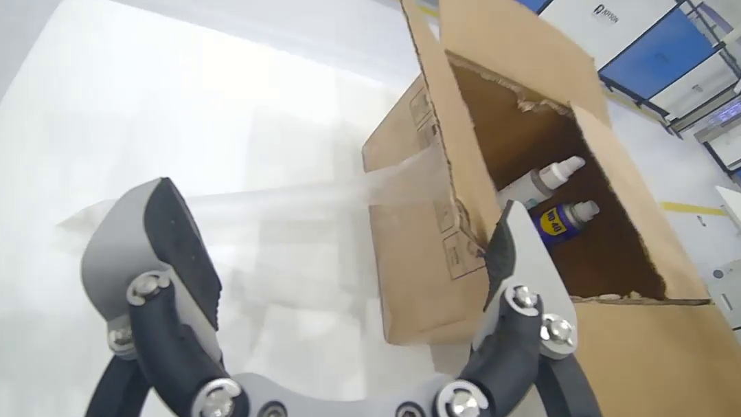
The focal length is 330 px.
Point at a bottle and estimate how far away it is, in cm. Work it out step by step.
Pixel: (558, 223)
Endpoints: (561, 204), (575, 235)
Span in the image = sqrt((575 - 561)^2 + (235 - 204)^2) = 34 px
Actual span: about 3.9 cm
Depth = focal length * actual span / span in the image = 330 * 3.9 / 34 = 37.9 cm
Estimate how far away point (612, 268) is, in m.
0.37
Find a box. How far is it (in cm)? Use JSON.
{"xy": [507, 95], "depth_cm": 35.3}
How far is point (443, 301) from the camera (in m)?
0.25
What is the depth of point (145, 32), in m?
0.37
